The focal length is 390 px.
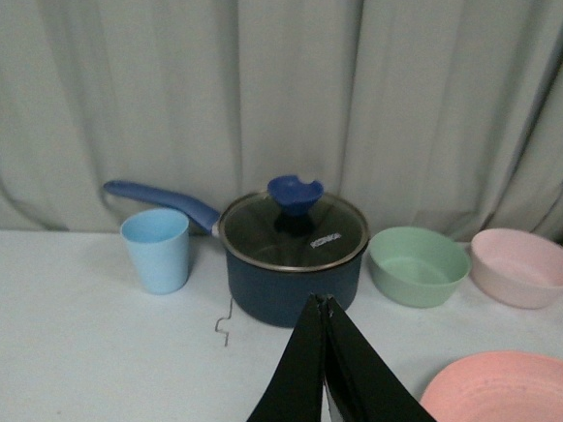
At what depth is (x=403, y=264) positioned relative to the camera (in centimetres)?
52.4

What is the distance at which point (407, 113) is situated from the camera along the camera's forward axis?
1.451ft

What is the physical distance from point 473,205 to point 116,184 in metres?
0.482

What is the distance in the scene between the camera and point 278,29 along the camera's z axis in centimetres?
39.2

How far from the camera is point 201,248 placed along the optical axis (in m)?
0.556

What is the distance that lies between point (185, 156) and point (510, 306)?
43.7 centimetres

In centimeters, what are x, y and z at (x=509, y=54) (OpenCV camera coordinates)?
(24.8, -17.0, 42.2)

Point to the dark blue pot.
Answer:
[293, 270]

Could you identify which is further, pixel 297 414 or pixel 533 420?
pixel 533 420

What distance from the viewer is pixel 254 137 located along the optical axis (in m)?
0.462

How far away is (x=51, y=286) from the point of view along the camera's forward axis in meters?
0.474

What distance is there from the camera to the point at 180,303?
0.457 meters

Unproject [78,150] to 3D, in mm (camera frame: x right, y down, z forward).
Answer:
(-249, -74, 472)

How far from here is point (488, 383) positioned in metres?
0.347

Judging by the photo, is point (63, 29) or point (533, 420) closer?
point (533, 420)

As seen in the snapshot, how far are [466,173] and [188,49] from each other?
0.375m

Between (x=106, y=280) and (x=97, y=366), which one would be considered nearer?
(x=97, y=366)

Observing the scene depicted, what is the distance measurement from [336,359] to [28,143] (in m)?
0.522
